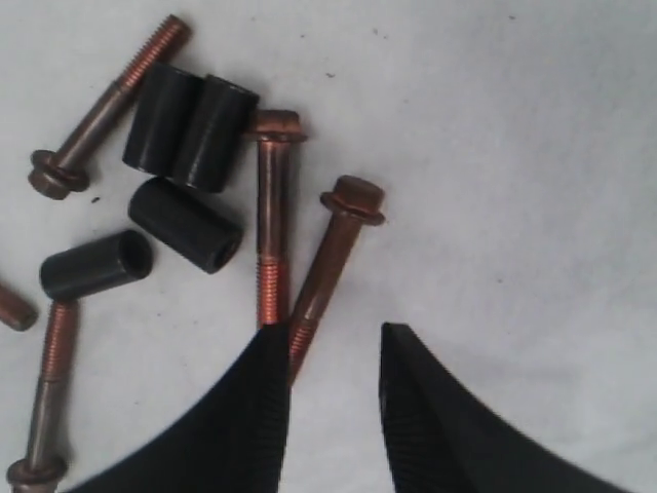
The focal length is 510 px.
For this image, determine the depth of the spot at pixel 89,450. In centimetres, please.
19.3
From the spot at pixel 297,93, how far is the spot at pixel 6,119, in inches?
4.4
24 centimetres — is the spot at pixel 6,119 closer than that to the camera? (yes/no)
Yes
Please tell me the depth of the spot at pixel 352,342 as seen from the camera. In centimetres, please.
16.6
